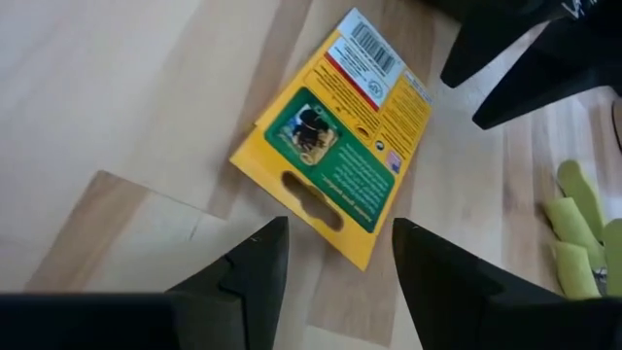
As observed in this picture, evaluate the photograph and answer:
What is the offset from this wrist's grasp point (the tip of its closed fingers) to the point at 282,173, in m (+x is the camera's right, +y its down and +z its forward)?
(-0.021, -0.020, 0.009)

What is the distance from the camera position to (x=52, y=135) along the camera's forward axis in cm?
9.3

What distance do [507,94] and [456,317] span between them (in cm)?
15.0

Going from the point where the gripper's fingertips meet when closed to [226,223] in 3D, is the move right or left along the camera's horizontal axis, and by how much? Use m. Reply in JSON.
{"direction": "left", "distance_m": 0.041}

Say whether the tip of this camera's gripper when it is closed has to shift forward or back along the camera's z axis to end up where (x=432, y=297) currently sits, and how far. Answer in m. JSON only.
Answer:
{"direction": "back", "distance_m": 0.032}

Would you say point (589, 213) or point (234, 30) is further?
point (589, 213)

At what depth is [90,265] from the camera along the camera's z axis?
0.091 m

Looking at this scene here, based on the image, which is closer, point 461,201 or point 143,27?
point 143,27

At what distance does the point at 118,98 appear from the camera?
0.105m

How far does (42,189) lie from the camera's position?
89 mm

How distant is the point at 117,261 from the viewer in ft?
0.311

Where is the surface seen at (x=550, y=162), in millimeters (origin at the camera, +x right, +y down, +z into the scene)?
(214, -12, 281)

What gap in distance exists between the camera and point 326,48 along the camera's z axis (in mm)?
148

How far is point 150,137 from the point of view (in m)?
0.108

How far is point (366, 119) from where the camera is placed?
152mm

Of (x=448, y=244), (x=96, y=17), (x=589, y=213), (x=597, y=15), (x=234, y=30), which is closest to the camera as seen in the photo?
(x=448, y=244)

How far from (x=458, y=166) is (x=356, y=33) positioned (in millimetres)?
106

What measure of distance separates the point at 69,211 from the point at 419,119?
6.30 inches

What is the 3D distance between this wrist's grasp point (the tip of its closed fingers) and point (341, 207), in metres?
0.022

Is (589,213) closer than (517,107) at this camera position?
No

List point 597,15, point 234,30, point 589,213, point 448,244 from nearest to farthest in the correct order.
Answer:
point 448,244 → point 234,30 → point 597,15 → point 589,213

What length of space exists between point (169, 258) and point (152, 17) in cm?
8.8

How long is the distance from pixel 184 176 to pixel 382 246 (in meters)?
0.095

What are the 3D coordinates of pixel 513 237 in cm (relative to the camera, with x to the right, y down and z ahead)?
(14.1, 4.3, 21.8)

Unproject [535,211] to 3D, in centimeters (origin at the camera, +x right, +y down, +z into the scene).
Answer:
(17.6, 2.7, 24.5)

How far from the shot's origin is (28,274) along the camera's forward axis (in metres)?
0.084

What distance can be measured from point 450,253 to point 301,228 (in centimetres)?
6.6
